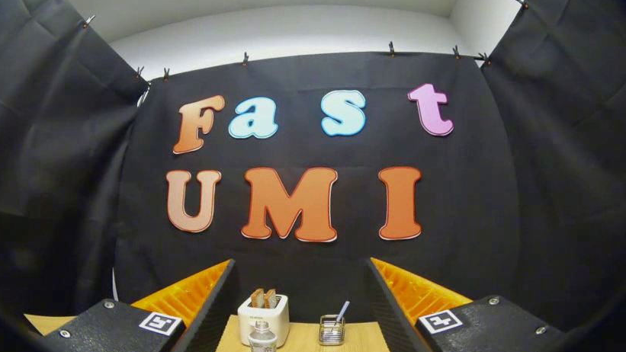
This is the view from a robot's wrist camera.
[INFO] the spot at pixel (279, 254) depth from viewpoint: 83.0 cm
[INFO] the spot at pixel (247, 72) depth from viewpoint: 118.1 cm
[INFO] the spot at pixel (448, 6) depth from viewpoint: 169.7 cm
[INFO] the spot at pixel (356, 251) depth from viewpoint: 79.3 cm
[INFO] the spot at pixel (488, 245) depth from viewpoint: 71.5 cm
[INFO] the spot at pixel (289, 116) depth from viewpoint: 100.8 cm
